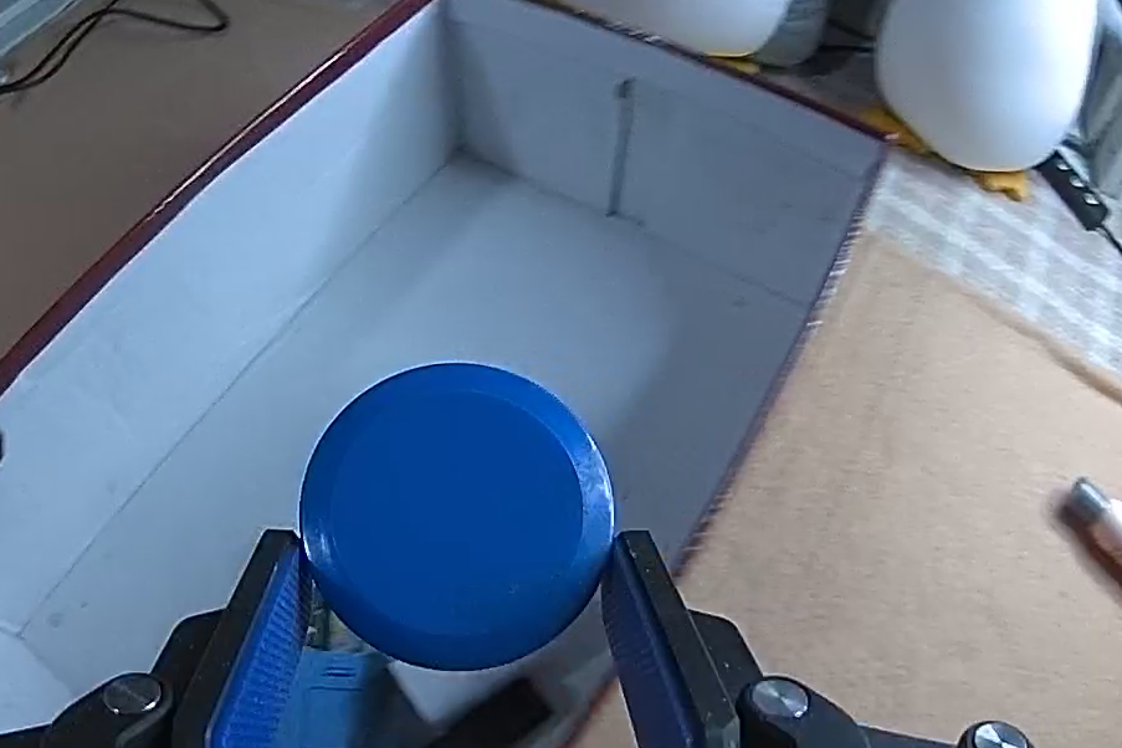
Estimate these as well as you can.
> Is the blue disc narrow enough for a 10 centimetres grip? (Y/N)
Y
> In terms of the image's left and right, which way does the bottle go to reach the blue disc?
left
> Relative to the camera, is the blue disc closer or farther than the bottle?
closer
